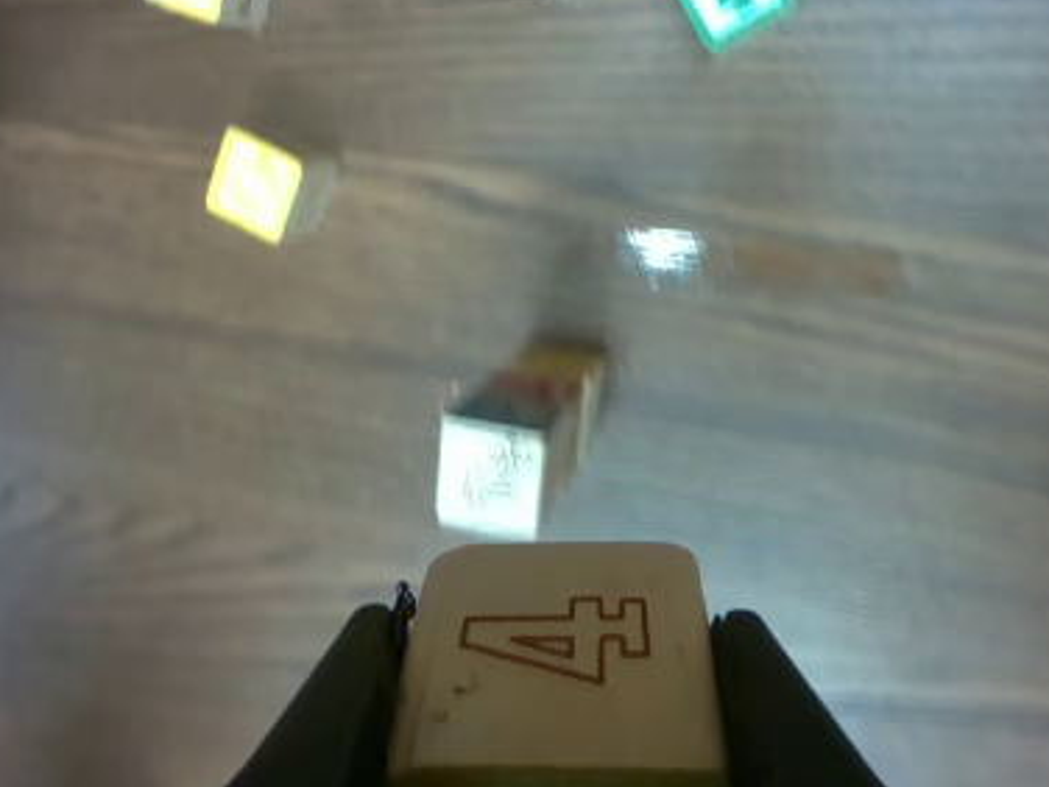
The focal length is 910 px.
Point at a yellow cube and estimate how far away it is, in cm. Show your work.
Pixel: (269, 193)
Edge pixels: (214, 171), (322, 209)
Span in pixels = √((322 − 214)² + (209 − 171)²) = 114 px
Actual span ≈ 3.8 cm
Distance from the camera = focal length × actual span / span in pixels = 910 × 3.8 / 114 = 30.3 cm
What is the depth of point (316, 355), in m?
0.355
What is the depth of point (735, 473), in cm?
33.3
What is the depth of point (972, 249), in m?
0.299
